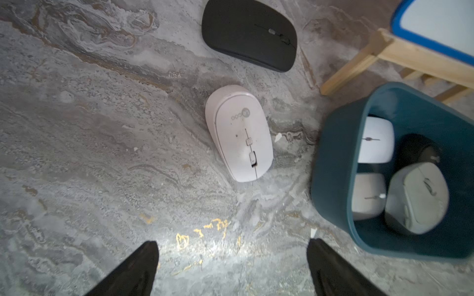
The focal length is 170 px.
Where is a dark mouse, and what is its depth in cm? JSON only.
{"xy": [247, 31], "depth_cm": 17.1}
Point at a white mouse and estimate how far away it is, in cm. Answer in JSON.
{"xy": [236, 119], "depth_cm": 15.8}
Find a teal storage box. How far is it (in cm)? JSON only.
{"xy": [417, 114], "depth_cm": 20.1}
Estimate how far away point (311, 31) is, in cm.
21.1
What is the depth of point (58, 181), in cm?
14.6
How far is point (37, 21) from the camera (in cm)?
14.0
